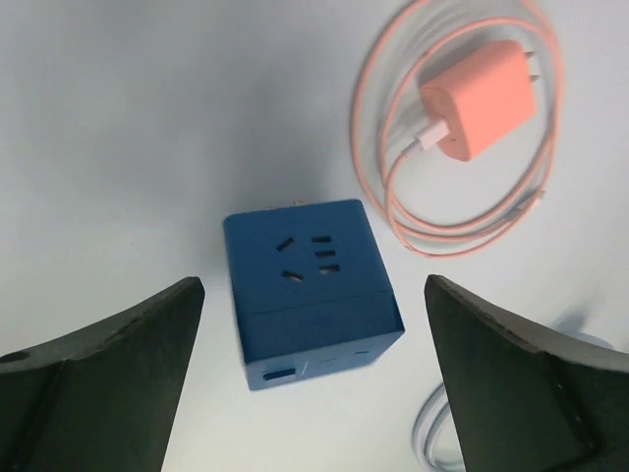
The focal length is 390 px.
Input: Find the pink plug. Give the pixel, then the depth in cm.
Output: (477, 98), 17.5 cm
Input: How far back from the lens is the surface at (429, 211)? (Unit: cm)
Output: 22.6 cm
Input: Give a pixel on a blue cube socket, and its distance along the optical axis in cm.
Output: (311, 285), 13.0 cm
